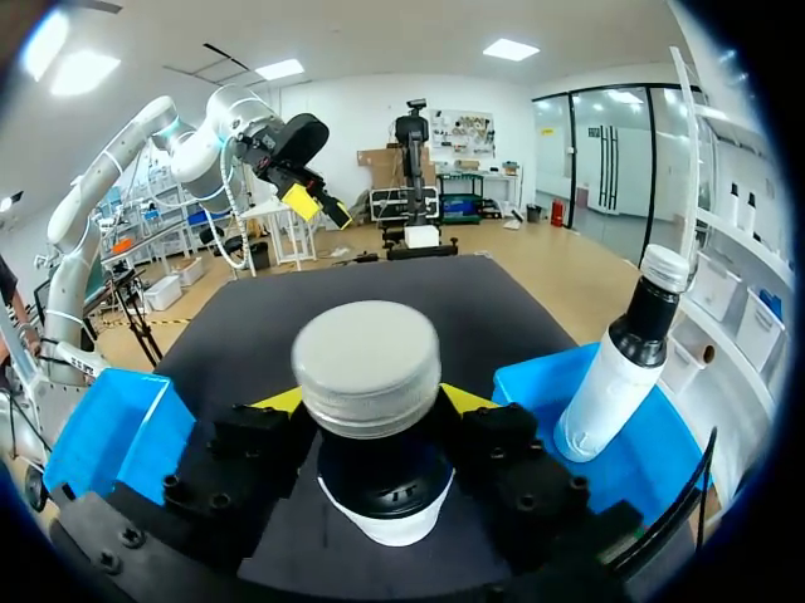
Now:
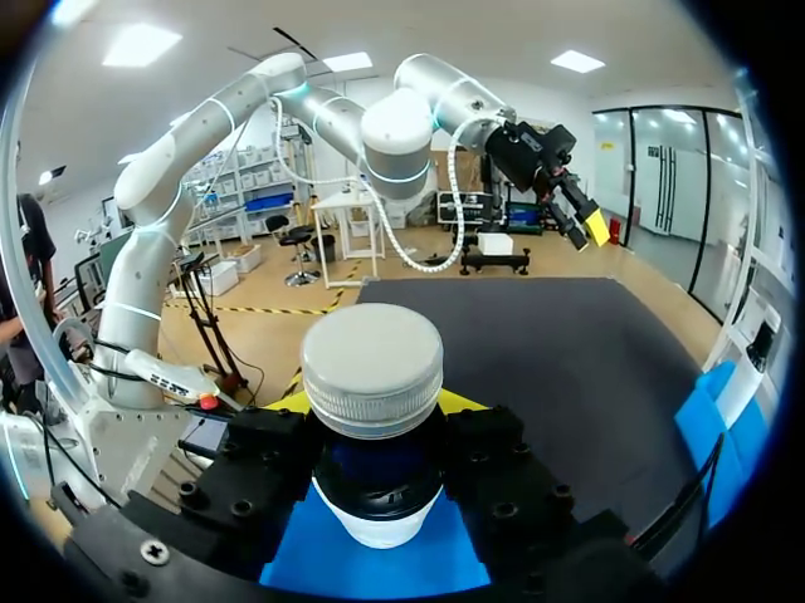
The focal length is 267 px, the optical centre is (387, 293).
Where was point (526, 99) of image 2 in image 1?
[462, 92]
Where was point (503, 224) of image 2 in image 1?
[438, 216]
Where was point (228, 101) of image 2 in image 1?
[115, 151]
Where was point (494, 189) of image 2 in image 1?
[416, 182]
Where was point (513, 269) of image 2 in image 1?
[441, 259]
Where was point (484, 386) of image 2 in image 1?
[251, 359]
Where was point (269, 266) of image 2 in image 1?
[211, 277]
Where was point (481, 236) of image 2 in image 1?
[406, 230]
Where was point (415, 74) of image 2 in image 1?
[213, 107]
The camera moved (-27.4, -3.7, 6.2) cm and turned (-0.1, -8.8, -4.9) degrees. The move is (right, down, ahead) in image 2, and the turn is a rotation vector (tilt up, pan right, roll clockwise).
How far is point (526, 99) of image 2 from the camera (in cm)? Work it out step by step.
In image 1: (462, 92)
Lens distortion: too large to triangulate
Estimated depth: about 300.9 cm
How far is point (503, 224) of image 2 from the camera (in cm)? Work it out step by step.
In image 1: (438, 216)
Lens distortion: too large to triangulate
Estimated depth: about 345.0 cm
